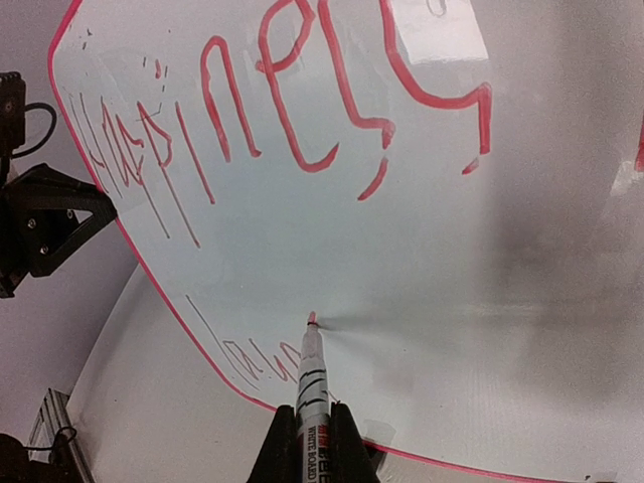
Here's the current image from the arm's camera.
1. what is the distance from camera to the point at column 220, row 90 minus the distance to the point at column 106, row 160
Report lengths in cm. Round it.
-7 cm.
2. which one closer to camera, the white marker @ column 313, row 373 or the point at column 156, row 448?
The white marker @ column 313, row 373.
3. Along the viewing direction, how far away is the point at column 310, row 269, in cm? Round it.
13 cm.
